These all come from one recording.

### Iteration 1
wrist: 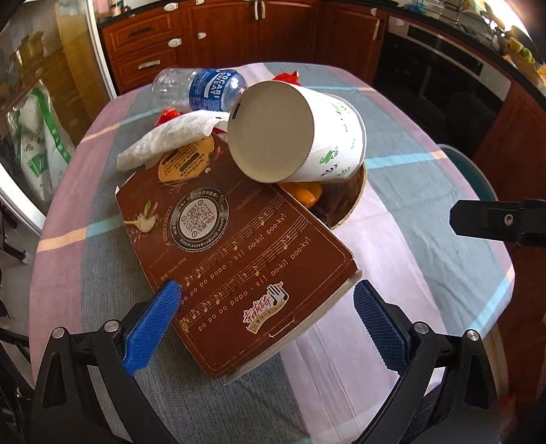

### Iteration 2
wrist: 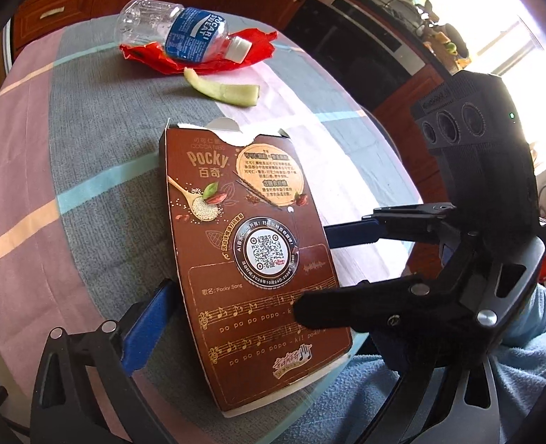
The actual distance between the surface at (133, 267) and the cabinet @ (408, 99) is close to 93.9 cm.
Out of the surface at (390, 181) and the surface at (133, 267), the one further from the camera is the surface at (390, 181).
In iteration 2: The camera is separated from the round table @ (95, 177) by 10.2 cm.
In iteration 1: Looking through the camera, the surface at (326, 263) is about 9.9 cm away.
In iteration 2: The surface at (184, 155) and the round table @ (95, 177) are 6.4 cm apart.
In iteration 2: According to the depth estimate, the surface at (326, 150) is 23.1 cm from the camera.
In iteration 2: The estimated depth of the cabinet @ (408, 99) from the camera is 61.3 cm.
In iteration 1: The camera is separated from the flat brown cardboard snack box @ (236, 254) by 11.3 cm.
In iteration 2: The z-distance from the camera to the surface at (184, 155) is 11.6 cm.
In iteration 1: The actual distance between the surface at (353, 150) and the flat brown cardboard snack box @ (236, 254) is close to 9.1 cm.
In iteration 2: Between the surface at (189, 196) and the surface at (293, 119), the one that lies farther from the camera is the surface at (293, 119).
